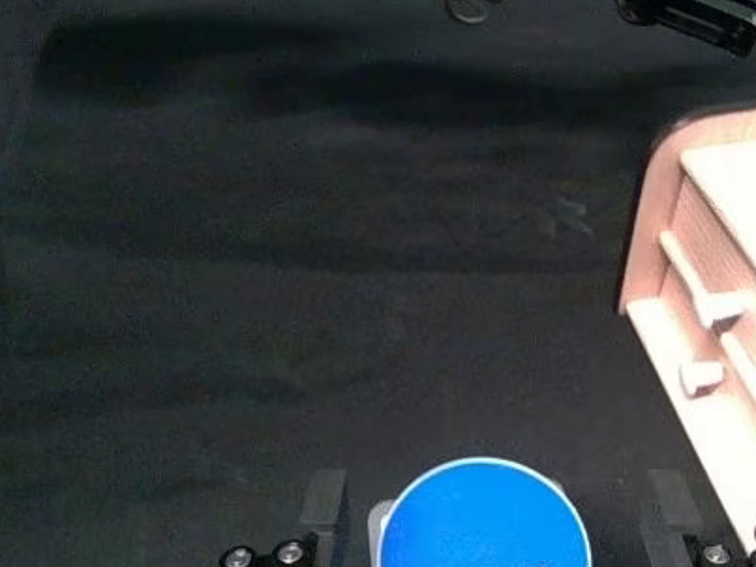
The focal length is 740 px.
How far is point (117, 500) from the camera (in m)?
0.254
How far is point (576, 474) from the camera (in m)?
0.262
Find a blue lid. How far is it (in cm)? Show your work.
Location: (486, 558)
Edges: (379, 558), (588, 545)
Apparent span = √((588 − 379)² + (558 − 545)²) = 209 px
Real span ≈ 5.3 cm
Depth = focal length × real span ÷ apparent span = 740 × 5.3 ÷ 209 = 18.8 cm
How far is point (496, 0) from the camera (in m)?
0.283
